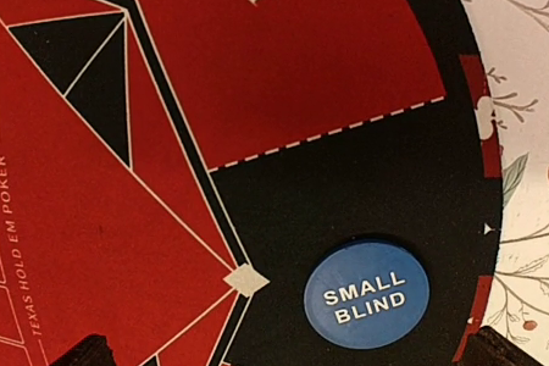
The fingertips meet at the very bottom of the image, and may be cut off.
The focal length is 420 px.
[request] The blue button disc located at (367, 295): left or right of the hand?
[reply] Right.
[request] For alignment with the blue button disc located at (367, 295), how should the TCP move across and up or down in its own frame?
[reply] You'd move 3.1 cm to the right and 2.7 cm down.
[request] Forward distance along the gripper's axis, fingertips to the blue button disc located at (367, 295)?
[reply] That'd be 4.8 cm.
